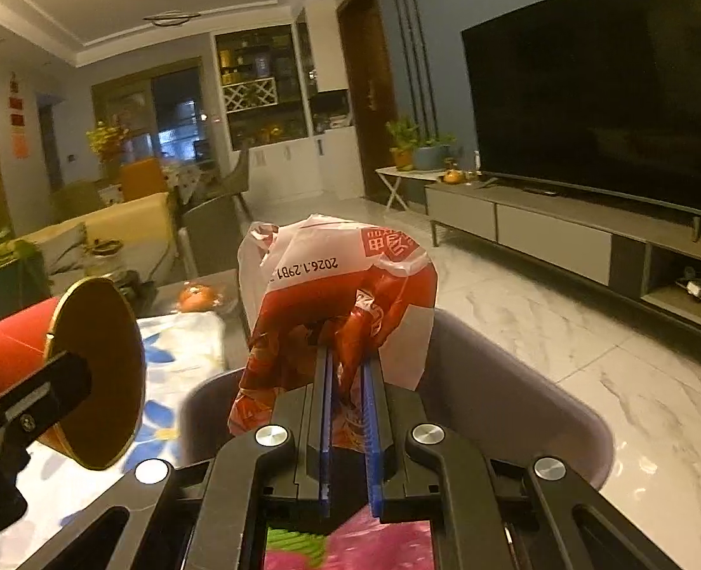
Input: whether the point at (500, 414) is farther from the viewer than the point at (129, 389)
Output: Yes
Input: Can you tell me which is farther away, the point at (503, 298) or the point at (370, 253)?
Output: The point at (503, 298)
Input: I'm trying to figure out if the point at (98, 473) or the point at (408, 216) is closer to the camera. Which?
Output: The point at (98, 473)
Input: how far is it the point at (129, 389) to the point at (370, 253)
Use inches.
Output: ~4.4 inches
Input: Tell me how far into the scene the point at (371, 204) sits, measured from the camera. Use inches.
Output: ~152.0 inches
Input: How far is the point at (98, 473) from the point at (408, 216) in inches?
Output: ~120.2 inches
